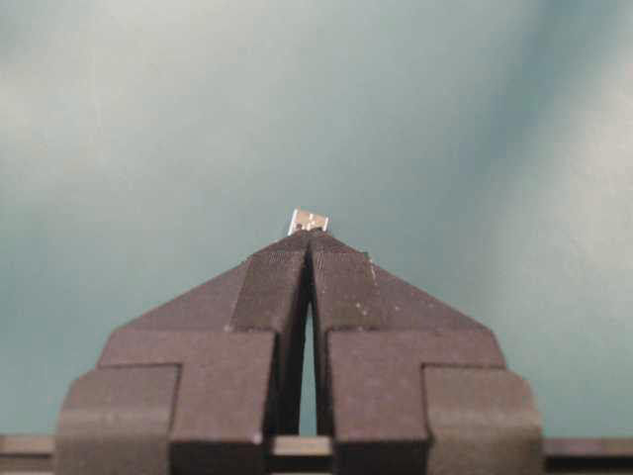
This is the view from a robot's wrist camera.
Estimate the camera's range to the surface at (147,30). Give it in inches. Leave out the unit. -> 7.9
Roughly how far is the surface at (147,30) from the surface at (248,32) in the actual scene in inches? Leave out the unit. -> 1.2
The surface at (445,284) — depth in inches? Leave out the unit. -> 7.8
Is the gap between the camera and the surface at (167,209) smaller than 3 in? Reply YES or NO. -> NO
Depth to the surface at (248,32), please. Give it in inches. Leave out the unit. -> 7.9
